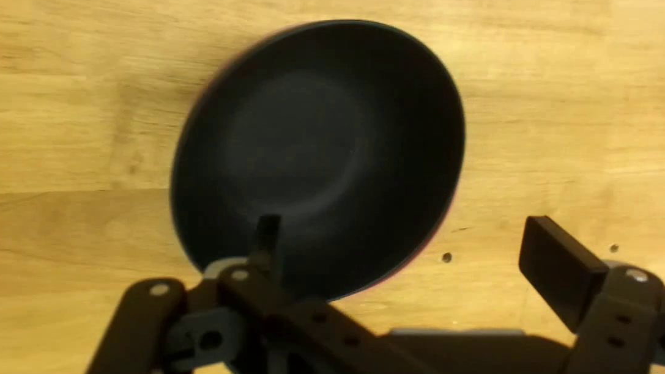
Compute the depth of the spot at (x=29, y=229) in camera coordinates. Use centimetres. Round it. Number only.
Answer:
30
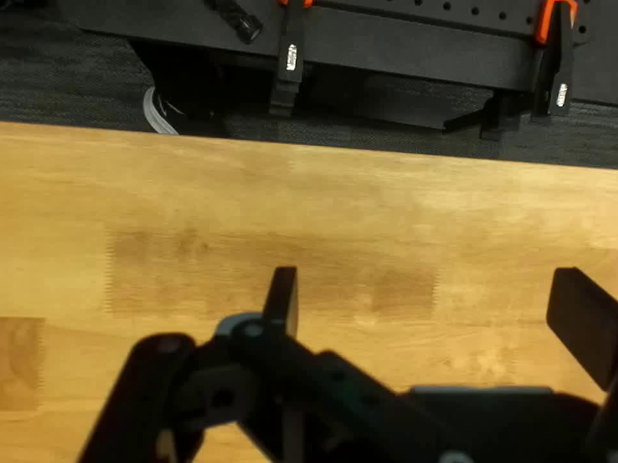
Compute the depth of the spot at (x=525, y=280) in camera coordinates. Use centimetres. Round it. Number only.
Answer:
43
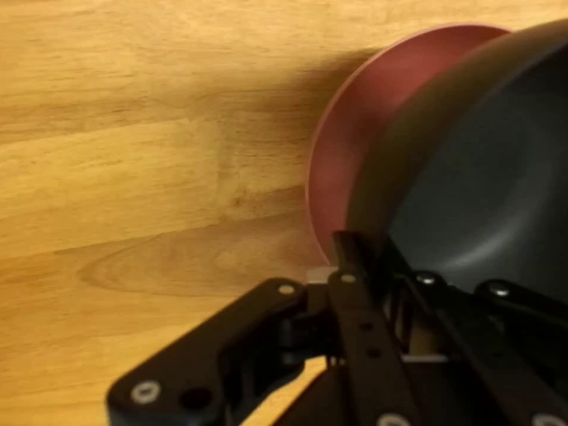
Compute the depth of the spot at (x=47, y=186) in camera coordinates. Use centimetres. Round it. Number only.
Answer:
29
